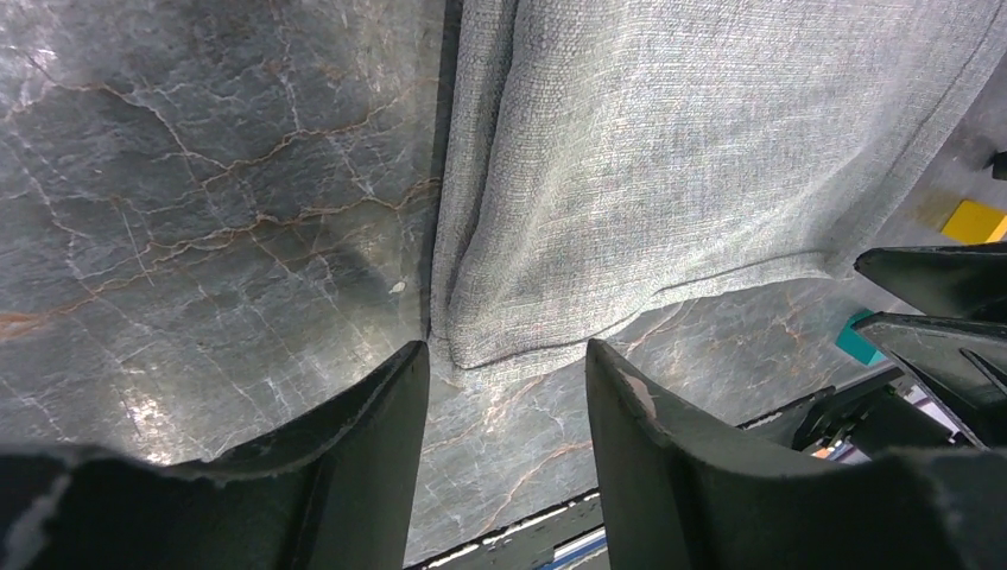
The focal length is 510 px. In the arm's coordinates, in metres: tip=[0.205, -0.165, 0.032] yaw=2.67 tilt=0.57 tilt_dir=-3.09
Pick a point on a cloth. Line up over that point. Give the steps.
Cloth: pixel (697, 139)
Going straight down, the gripper lands at: (482, 323)
Error right in the image ≈ 0.085 m
Error up in the image ≈ 0.043 m
Image right, in the arm's axes = (cos(yaw), sin(yaw)) = (cos(2.67), sin(2.67)) = (-0.891, 0.454)
Image up, in the arm's axes = (-sin(yaw), cos(yaw)) = (-0.454, -0.891)
Move = error right × image right + error up × image up = 0.085 × (-0.891, 0.454) + 0.043 × (-0.454, -0.891) = (-0.095, 0.000) m
Target = tip + move = (0.205, -0.165) + (-0.095, 0.000) = (0.110, -0.165) m
Length of the move = √((-0.095)² + 0.000²) = 0.095 m
Lined up before the move (within 0.02 m)? 0.095 ≥ 0.02, so no
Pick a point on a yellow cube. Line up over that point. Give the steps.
Yellow cube: pixel (976, 225)
Going straight down, the gripper lands at: (482, 323)
Error right in the image ≈ 0.365 m
Error up in the image ≈ -0.060 m (measured parallel to the ground, though from here the point appears above the landing spot)
Image right, in the arm's axes = (cos(yaw), sin(yaw)) = (cos(2.67), sin(2.67)) = (-0.891, 0.454)
Image up, in the arm's axes = (-sin(yaw), cos(yaw)) = (-0.454, -0.891)
Move = error right × image right + error up × image up = 0.365 × (-0.891, 0.454) + (-0.060) × (-0.454, -0.891) = (-0.298, 0.219) m
Target = tip + move = (0.205, -0.165) + (-0.298, 0.219) = (-0.093, 0.054) m
Length of the move = √((-0.298)² + 0.219²) = 0.370 m
Lined up before the move (within 0.02 m)? 0.370 ≥ 0.02, so no
